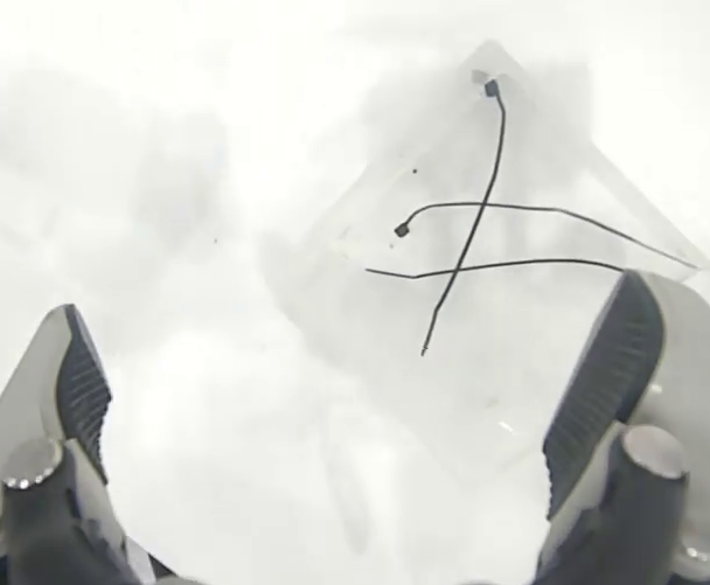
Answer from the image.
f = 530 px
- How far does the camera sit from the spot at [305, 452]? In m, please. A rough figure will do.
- 0.23 meters.
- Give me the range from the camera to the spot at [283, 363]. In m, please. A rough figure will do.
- Approximately 0.22 meters.
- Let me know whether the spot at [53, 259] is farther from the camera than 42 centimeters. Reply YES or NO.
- NO
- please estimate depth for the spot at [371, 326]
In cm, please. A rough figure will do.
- It's roughly 20 centimeters from the lens.
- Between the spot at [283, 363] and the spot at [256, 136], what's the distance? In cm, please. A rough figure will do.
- Around 9 centimeters.
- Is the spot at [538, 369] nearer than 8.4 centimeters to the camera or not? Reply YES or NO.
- NO
